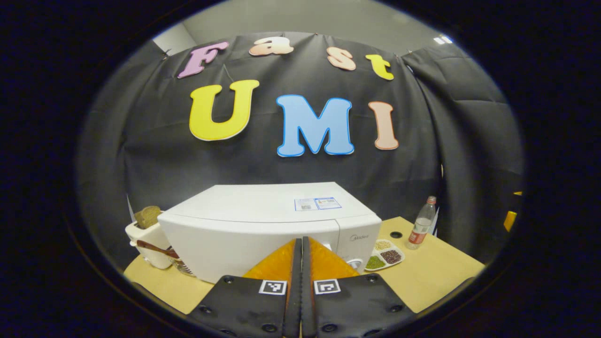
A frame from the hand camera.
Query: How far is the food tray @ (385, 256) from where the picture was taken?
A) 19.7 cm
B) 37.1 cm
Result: B) 37.1 cm
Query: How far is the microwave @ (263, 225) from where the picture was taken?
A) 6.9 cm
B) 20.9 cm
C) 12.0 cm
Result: B) 20.9 cm
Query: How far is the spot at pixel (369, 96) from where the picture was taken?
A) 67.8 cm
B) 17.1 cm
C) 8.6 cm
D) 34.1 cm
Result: A) 67.8 cm
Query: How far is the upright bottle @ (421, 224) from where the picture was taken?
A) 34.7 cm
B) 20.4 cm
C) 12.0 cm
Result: A) 34.7 cm
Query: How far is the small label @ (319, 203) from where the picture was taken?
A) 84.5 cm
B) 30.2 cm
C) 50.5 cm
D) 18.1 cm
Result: B) 30.2 cm
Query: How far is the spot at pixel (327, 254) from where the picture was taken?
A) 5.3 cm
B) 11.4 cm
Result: B) 11.4 cm
